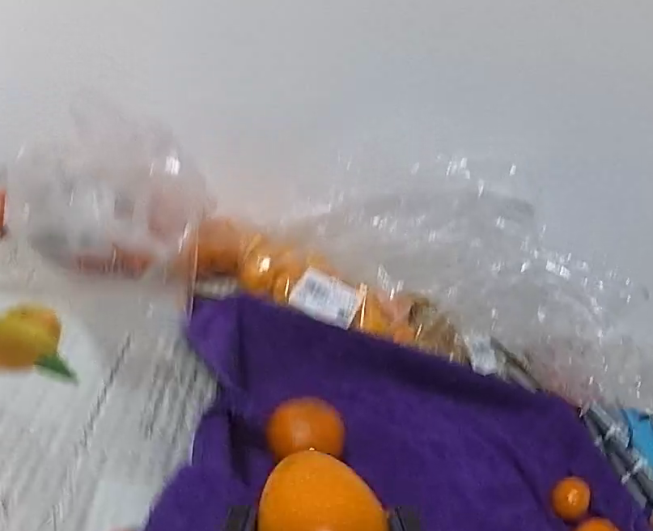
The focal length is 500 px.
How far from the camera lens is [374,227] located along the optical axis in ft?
1.644

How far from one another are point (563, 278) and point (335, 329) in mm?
311

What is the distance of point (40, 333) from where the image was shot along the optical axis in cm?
27.0

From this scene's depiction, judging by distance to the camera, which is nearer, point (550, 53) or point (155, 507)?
point (155, 507)

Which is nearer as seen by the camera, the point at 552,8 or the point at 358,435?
the point at 358,435

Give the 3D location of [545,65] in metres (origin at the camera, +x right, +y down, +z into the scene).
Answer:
(0.232, -0.232, 0.478)

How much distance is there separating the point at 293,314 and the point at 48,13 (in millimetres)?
405

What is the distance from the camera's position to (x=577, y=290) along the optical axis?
1.730ft

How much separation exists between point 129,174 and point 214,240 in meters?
0.167

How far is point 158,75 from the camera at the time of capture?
45.0 centimetres

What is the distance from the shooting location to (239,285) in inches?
17.39

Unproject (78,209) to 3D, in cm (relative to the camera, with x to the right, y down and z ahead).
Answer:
(-15.2, -4.2, 28.4)

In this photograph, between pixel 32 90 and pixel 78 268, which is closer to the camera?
pixel 78 268

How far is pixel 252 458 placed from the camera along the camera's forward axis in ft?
0.802

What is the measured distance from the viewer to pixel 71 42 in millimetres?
424

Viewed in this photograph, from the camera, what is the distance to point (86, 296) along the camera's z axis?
1.076 feet

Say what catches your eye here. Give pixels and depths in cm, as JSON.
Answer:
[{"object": "purple towel-lined tray", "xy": [434, 431], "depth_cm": 34.8}]

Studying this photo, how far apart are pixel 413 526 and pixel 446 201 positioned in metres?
0.447
